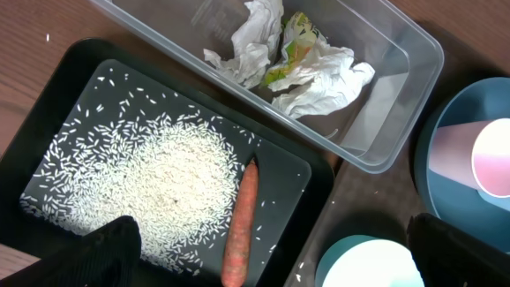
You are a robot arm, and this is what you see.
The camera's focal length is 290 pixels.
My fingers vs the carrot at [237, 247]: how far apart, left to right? left by 3.3 centimeters
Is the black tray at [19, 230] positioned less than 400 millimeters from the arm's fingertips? yes
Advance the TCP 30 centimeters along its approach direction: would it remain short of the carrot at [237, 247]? no
